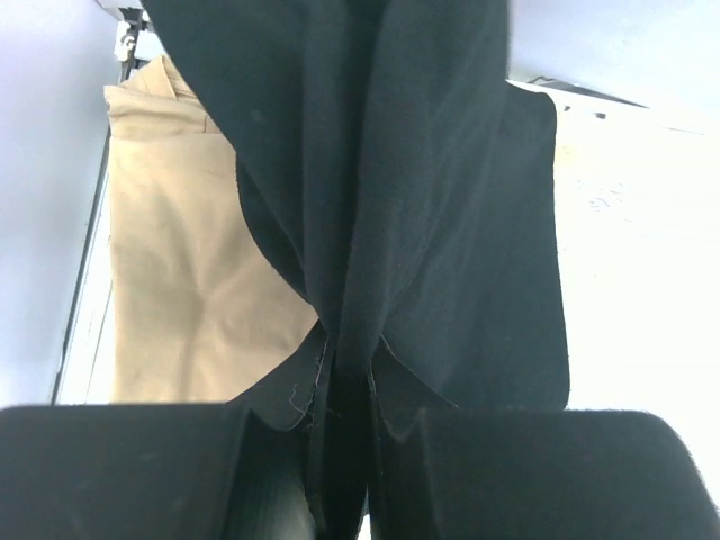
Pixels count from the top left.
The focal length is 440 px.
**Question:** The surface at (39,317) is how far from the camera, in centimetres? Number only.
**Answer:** 31.6

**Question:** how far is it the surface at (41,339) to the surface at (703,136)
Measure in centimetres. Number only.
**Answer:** 50.6

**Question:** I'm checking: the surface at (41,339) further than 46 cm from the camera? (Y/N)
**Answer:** N

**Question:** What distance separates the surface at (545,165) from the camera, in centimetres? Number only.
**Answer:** 29.2

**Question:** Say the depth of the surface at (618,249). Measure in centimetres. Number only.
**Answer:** 31.2

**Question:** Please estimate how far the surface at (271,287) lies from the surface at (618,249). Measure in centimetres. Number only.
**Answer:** 24.5

